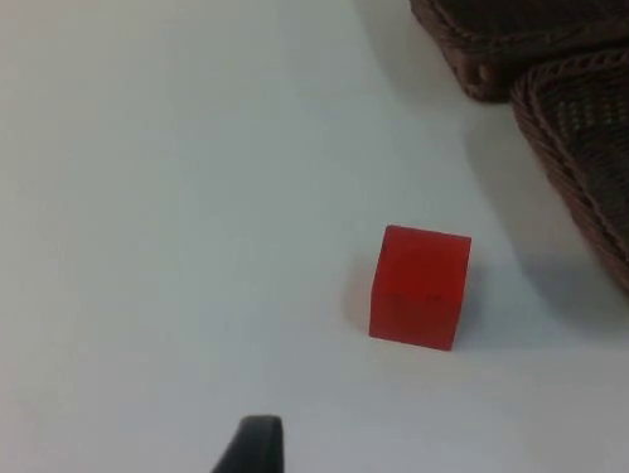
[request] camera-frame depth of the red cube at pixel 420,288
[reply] About 42.0 centimetres from the camera.
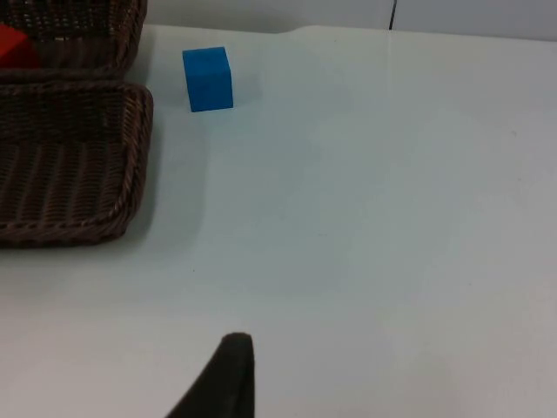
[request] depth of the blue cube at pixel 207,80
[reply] About 58.0 centimetres from the camera.
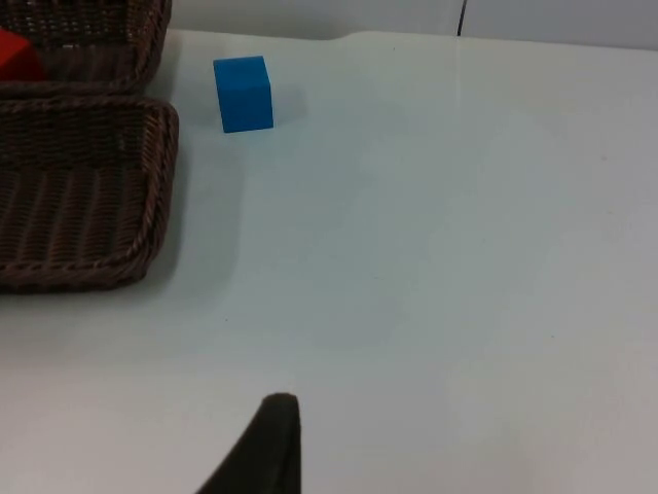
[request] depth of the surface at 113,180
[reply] About 54.5 centimetres from the camera.
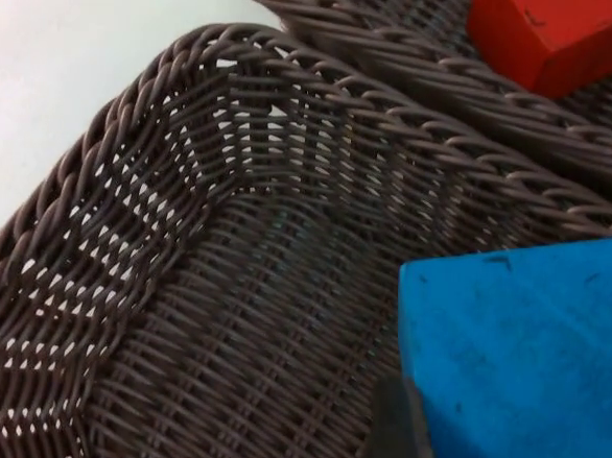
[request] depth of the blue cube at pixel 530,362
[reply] About 10.6 centimetres from the camera.
